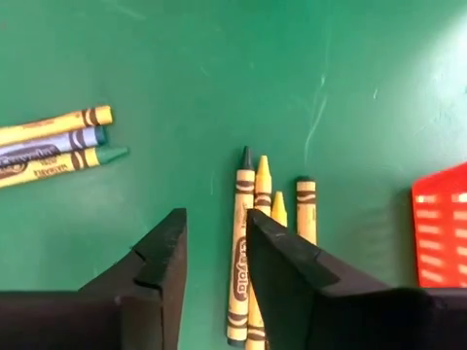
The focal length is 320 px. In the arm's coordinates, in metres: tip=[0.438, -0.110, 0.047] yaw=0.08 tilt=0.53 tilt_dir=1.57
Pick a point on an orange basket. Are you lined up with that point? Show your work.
Orange basket: pixel (459, 195)
Going straight down, the gripper lands at: (208, 226)
Error right in the image ≈ 0.099 m
Error up in the image ≈ 0.012 m
Image right, in the arm's axes = (cos(yaw), sin(yaw)) = (cos(0.08), sin(0.08)) = (0.997, 0.080)
Image up, in the arm's axes = (-sin(yaw), cos(yaw)) = (-0.080, 0.997)
Move = error right × image right + error up × image up = 0.099 × (0.997, 0.080) + 0.012 × (-0.080, 0.997) = (0.098, 0.020) m
New position = tip + move = (0.438, -0.110) + (0.098, 0.020) = (0.536, -0.090) m
Distance to move = √(0.098² + 0.020²) = 0.100 m
Lined up (within 0.02 m)? 0.100 ≥ 0.02, so no
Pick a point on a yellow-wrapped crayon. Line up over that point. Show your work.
Yellow-wrapped crayon: pixel (245, 175)
Going straight down, the gripper lands at: (208, 226)
Error right in the image ≈ 0.017 m
Error up in the image ≈ 0.024 m
Image right, in the arm's axes = (cos(yaw), sin(yaw)) = (cos(0.08), sin(0.08)) = (0.997, 0.080)
Image up, in the arm's axes = (-sin(yaw), cos(yaw)) = (-0.080, 0.997)
Move = error right × image right + error up × image up = 0.017 × (0.997, 0.080) + 0.024 × (-0.080, 0.997) = (0.015, 0.025) m
New position = tip + move = (0.438, -0.110) + (0.015, 0.025) = (0.453, -0.085) m
Distance to move = √(0.015² + 0.025²) = 0.029 m
Lined up before the move (within 0.02 m)? 0.029 ≥ 0.02, so no
